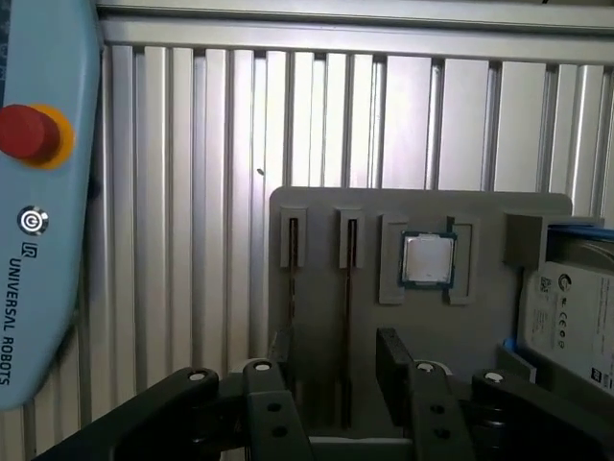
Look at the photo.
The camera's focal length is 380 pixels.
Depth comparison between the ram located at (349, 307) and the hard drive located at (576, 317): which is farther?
The ram
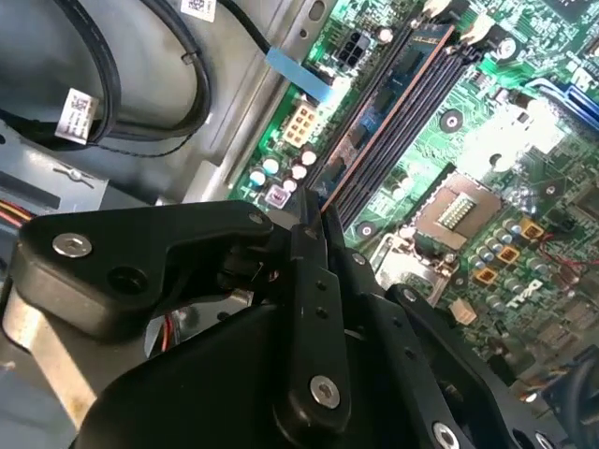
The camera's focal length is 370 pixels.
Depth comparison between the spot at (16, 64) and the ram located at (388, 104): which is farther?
The spot at (16, 64)
